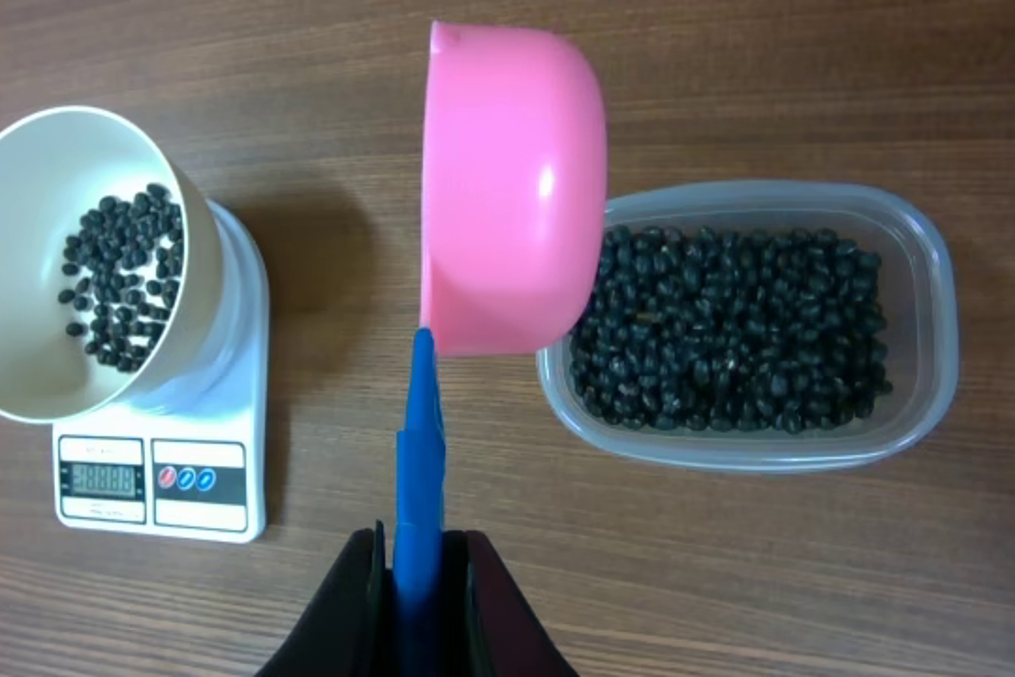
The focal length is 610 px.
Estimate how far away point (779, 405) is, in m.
0.275
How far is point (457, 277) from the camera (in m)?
0.111
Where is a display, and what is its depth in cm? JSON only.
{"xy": [98, 480], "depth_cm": 39.7}
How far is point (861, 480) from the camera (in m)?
0.301
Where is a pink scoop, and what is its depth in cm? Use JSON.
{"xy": [515, 119], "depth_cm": 10.7}
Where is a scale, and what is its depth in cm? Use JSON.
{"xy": [160, 454], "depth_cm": 38.2}
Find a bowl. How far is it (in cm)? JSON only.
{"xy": [74, 157], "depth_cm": 35.4}
